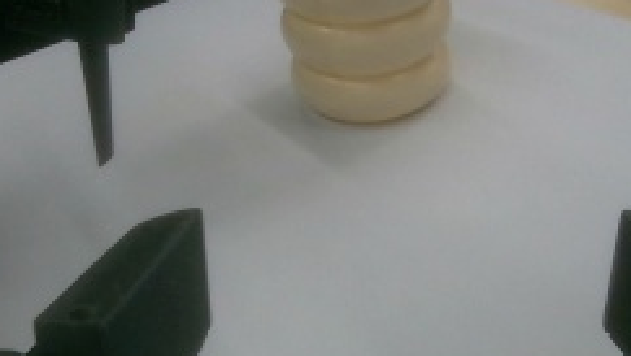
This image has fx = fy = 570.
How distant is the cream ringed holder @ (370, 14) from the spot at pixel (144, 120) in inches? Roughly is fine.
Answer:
Close to 7 inches.
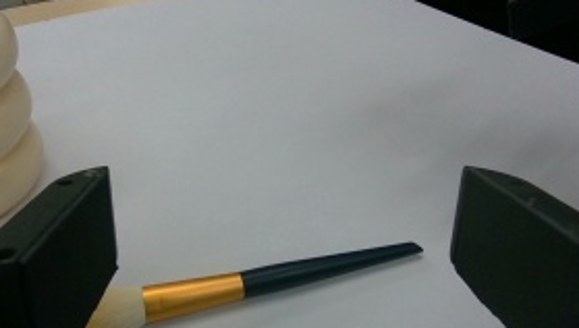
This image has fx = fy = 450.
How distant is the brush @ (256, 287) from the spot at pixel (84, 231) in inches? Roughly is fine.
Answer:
Close to 6 inches.
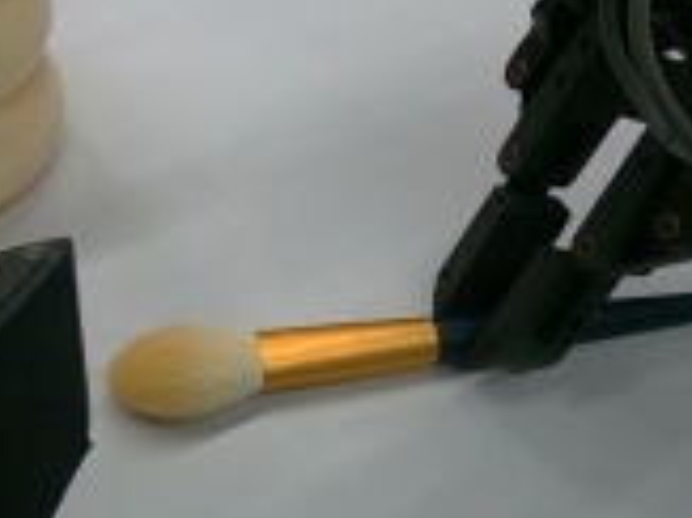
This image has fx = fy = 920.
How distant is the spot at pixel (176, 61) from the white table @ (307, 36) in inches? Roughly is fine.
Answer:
Close to 2 inches.
